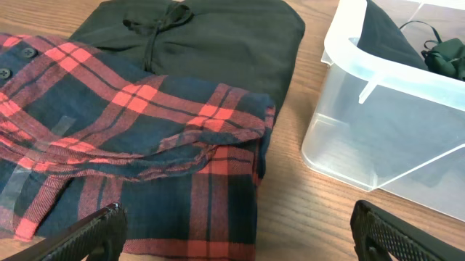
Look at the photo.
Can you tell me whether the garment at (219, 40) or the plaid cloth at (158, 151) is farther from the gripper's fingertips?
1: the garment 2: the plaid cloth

1

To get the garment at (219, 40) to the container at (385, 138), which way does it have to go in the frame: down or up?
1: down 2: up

1

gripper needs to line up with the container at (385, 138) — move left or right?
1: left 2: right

2

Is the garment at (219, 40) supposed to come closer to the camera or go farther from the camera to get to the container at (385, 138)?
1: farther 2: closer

2

